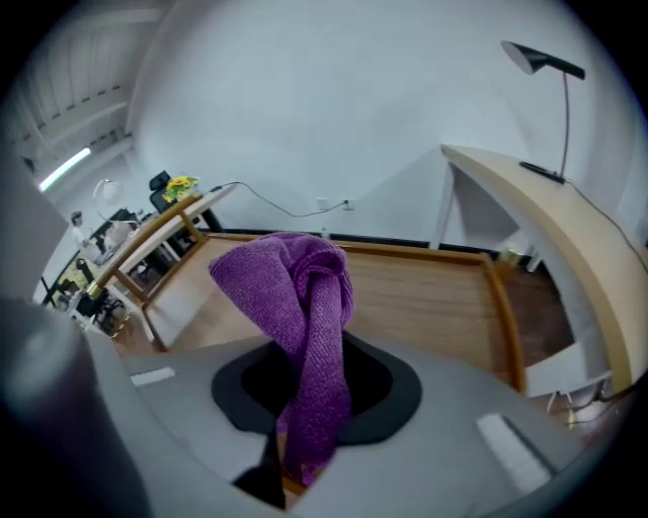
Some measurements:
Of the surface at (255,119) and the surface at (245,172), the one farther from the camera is the surface at (245,172).
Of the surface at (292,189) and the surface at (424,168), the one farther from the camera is the surface at (292,189).
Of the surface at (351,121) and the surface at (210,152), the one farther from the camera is the surface at (210,152).
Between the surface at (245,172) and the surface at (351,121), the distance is 0.936m.
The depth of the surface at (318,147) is 0.812m.
